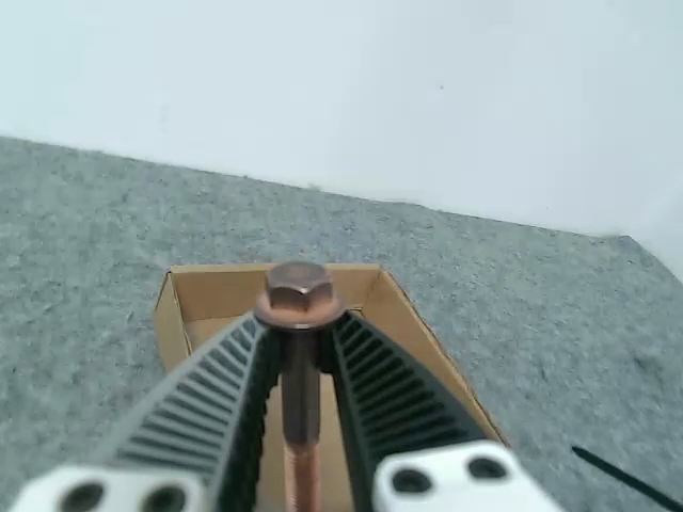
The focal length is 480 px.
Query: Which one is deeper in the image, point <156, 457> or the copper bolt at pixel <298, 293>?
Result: copper bolt at pixel <298, 293>
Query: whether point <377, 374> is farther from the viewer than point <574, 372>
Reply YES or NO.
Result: NO
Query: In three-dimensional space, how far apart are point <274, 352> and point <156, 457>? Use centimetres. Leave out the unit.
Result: 3.6
